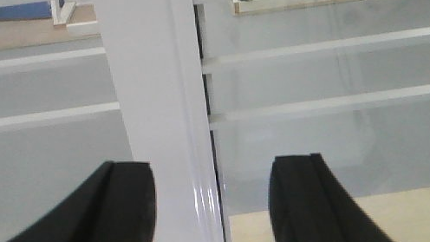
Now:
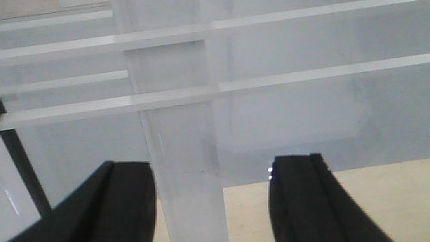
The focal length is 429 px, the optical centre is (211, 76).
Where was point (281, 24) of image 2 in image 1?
[285, 55]
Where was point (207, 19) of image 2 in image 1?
[213, 50]
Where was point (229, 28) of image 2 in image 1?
[234, 58]
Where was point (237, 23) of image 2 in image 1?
[243, 54]
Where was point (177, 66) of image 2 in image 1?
[183, 95]
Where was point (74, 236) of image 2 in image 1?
on the gripper
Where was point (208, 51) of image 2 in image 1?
[214, 81]
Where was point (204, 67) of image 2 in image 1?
[210, 96]
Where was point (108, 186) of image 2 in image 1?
on the gripper
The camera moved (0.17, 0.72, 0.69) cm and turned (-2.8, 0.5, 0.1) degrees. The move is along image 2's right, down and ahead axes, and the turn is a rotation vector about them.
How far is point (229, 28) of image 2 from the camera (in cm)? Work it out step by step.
Match in image 1: (234, 58)
Lens distortion: small
Corrected for the turn = (234, 58) rotated by (2.8, -0.5, -0.1) degrees = (230, 37)
Shift in y = 37 − 28 = 9 px, too small to triangulate
Depth ≈ 36.3 cm
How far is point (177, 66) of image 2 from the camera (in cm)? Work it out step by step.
Match in image 1: (183, 95)
Lens distortion: small
Corrected for the turn = (183, 95) rotated by (2.8, -0.5, -0.1) degrees = (179, 74)
Shift in y = 74 − 66 = 8 px, too small to triangulate
Depth ≈ 37.8 cm
